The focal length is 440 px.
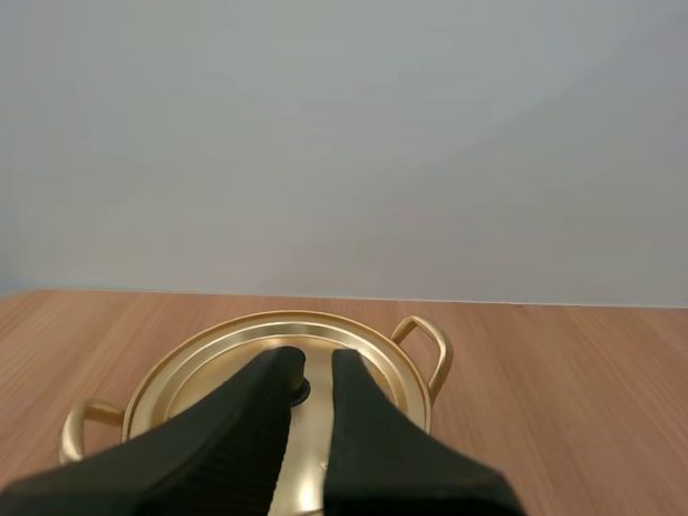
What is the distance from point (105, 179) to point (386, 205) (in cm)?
26.2

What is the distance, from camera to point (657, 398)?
34.9 centimetres

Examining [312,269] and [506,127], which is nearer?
[506,127]

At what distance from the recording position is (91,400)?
0.718ft

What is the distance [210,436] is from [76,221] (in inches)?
17.06

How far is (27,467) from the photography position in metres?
0.285

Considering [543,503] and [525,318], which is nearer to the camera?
[543,503]

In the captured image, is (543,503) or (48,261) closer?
(543,503)

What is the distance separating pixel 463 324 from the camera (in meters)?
0.432

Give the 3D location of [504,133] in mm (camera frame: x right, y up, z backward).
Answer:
(143, 111, -380)

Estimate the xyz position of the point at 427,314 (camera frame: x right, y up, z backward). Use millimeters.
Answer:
(87, -59, -446)

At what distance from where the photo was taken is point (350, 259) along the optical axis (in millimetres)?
446

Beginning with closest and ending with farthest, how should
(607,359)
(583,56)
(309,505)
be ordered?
(309,505), (583,56), (607,359)

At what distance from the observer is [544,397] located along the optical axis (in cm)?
34.8

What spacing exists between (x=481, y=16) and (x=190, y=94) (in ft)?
0.799

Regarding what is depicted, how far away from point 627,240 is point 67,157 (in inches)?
21.52

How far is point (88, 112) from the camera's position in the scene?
373mm

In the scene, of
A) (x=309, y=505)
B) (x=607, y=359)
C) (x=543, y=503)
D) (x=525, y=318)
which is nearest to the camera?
(x=309, y=505)

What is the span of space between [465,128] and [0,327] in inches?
18.28

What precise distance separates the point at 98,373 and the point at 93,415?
0.526 ft

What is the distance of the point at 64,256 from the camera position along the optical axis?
1.469 ft

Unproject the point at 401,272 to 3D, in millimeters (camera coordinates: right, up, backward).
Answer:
(61, -15, -454)

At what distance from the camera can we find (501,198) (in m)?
0.412
